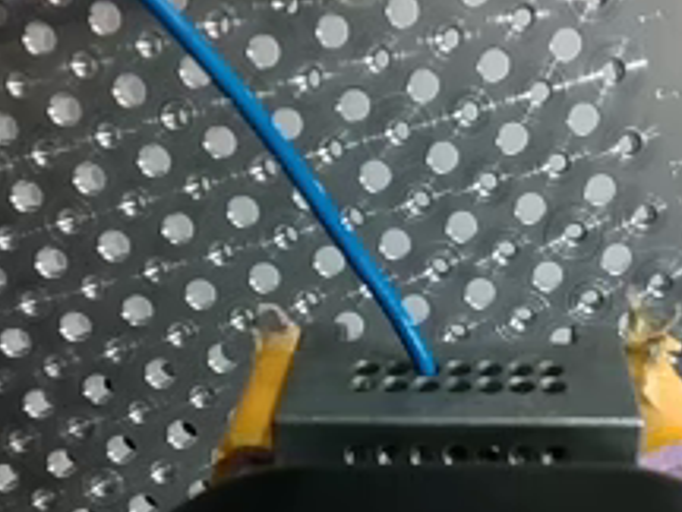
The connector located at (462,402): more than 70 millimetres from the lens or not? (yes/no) yes
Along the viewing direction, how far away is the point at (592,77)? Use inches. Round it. 10 inches
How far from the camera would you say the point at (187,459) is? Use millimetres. 298 millimetres
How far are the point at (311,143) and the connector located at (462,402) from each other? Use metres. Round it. 0.17 metres
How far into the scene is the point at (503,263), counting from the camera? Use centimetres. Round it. 27 centimetres
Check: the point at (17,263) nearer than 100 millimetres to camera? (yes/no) no
